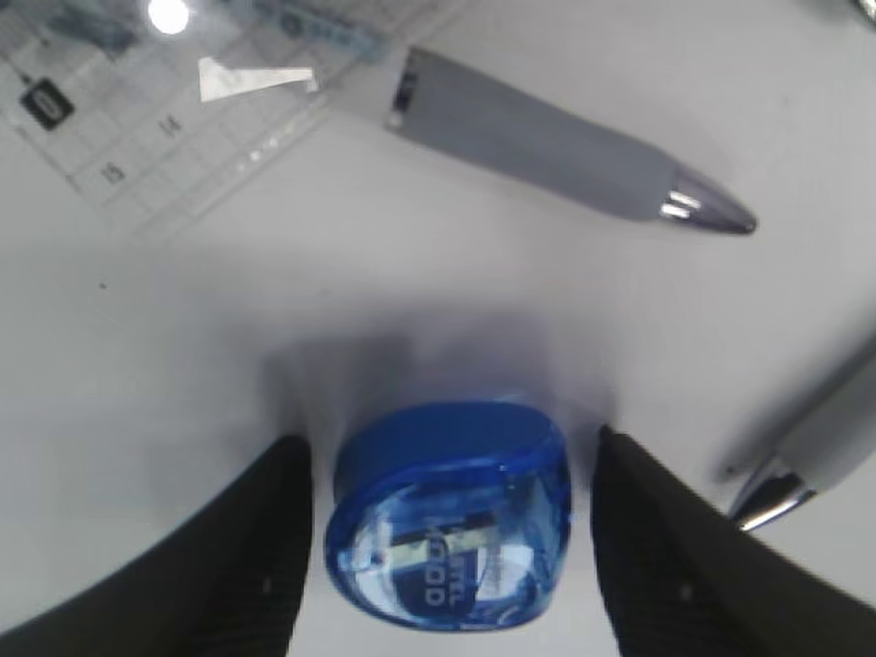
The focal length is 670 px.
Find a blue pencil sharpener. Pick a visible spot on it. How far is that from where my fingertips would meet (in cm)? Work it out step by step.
Where the fingertips would meet: at (452, 482), depth ≈ 12.0 cm
Blue pencil sharpener: at (448, 533), depth ≈ 10.1 cm
Ahead = object depth − fingertip depth = 10.1 − 12.0 = -1.9 cm
Right of the fingertips ≈ -0.1 cm
Down from the fingertips ≈ 0.2 cm
Straight-line distance = √(ahead² + right² + down²) = √((-1.9)² + (-0.1)² + 0.2²) = 1.9 cm
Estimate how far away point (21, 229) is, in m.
0.100
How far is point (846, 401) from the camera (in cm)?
11.4
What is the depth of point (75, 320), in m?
0.106
